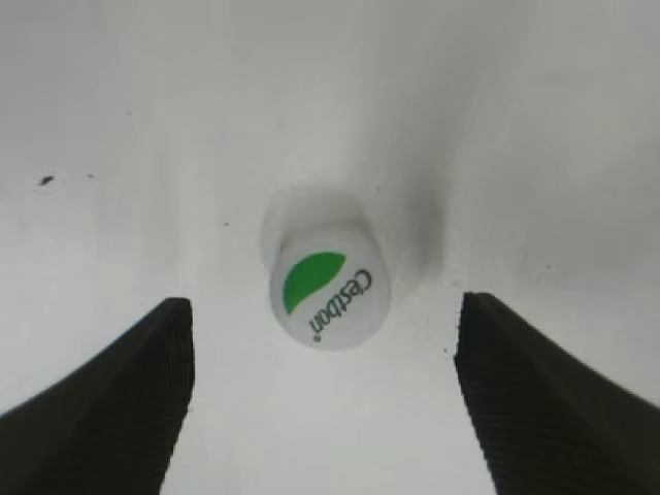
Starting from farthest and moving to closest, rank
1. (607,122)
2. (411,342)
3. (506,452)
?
(411,342) → (607,122) → (506,452)

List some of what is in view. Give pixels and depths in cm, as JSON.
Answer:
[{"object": "freestanding cap", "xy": [329, 293], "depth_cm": 12.2}]

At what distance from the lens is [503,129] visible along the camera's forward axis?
11.9 cm

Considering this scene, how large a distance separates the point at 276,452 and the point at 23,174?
0.10 metres

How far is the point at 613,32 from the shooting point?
0.11 m

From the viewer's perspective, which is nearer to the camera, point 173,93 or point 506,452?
point 506,452

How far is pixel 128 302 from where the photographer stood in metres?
0.14

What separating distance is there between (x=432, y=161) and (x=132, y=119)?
0.247 ft

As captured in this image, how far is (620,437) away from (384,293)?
0.06m

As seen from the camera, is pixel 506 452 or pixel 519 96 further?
pixel 519 96

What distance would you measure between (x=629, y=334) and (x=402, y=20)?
9.6cm

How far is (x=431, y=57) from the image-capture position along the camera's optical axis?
116mm

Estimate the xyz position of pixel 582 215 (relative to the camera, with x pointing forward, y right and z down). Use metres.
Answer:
(0.122, 0.060, -0.003)

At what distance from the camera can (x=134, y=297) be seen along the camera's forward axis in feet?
0.47

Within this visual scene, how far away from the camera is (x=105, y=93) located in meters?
0.13

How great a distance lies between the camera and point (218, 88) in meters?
0.12

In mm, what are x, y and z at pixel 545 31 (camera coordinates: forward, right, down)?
(112, 46, -43)

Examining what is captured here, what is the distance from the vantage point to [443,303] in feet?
0.43
